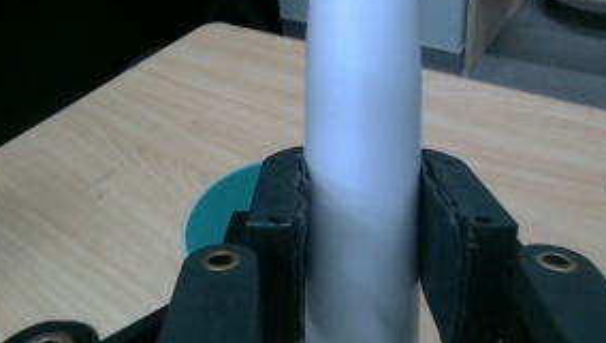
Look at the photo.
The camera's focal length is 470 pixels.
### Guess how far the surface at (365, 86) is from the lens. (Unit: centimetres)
Approximately 8.8 cm.

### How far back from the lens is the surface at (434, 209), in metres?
Roughly 0.087 m from the viewpoint.

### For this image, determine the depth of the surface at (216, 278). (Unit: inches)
2.6 in, roughly.

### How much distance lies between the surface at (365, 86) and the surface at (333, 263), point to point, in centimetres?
That's roughly 3.5 cm.

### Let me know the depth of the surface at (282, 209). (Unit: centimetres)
The camera is 7.9 cm from the surface at (282, 209).

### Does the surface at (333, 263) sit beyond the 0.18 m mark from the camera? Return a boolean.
false

